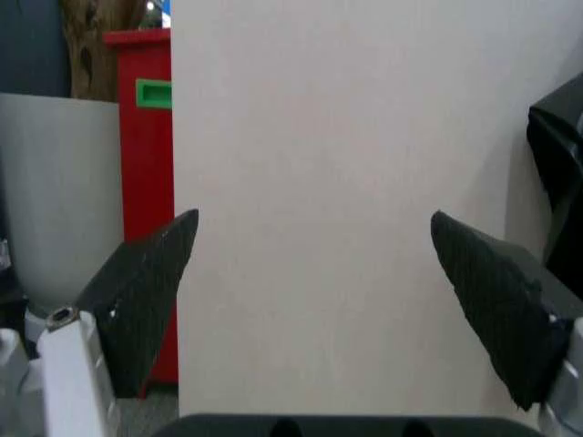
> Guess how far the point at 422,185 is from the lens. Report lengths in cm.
42.4 centimetres
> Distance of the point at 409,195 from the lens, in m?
0.427 metres
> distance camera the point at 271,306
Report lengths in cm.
46.4 centimetres
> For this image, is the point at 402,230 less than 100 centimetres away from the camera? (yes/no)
yes
